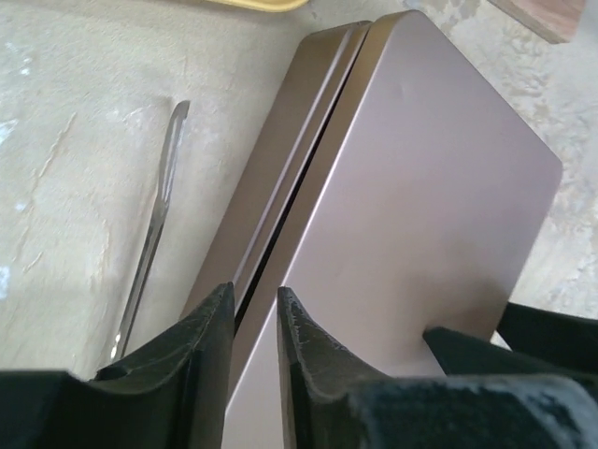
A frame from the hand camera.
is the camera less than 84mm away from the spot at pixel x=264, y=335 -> no
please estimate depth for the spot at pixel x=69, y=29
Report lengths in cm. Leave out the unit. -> 18.3
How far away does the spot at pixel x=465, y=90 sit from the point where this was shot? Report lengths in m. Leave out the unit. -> 0.217
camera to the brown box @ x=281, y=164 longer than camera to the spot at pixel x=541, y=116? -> no
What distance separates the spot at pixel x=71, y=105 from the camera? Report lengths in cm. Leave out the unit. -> 19.2
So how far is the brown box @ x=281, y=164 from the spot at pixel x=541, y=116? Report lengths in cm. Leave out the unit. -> 28.1
